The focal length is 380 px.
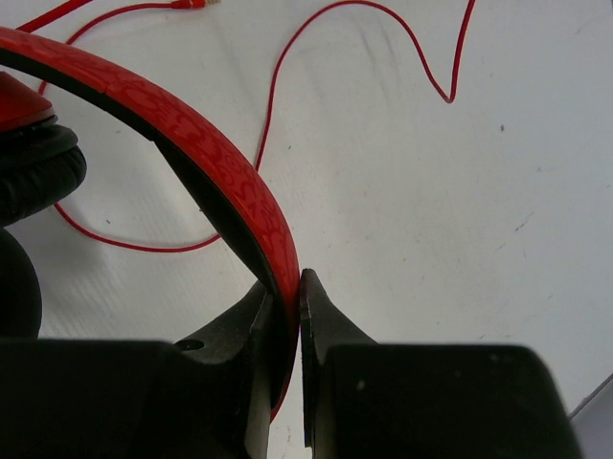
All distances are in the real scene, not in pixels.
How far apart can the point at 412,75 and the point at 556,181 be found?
23.1 cm

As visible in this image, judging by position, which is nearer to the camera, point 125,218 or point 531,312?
point 125,218

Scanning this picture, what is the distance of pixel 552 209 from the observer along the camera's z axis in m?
0.439

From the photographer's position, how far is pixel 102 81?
95 mm

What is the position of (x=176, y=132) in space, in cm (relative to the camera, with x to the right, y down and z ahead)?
(-3.4, -2.7, 9.8)

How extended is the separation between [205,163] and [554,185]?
465mm

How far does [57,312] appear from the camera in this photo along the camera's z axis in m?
0.257

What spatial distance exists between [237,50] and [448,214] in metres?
0.250

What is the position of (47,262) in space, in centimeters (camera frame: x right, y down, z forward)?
(-17.6, 1.9, 25.2)

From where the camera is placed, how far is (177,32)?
269 millimetres

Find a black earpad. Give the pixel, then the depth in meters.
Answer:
(33, 173), 0.112 meters

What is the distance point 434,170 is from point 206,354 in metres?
0.343

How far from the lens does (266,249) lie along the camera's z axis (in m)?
0.105

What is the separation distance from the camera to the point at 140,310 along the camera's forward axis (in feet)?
0.910

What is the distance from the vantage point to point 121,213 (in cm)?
26.6

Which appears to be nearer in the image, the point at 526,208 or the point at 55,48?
the point at 55,48

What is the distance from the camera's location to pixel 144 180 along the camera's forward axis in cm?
27.0

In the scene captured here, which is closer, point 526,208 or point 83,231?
point 83,231
